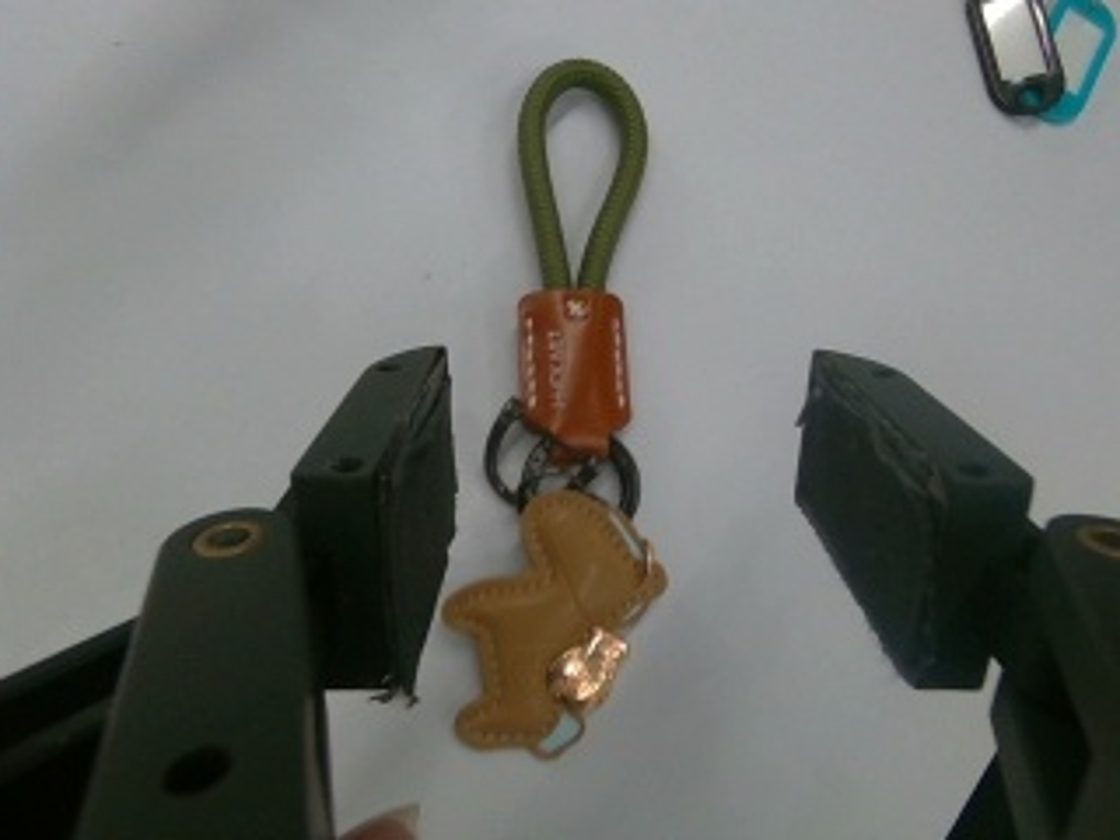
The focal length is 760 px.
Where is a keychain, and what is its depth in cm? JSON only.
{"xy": [547, 617], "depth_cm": 16.0}
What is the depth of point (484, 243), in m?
0.188
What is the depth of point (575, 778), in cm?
16.8
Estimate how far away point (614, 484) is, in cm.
18.0
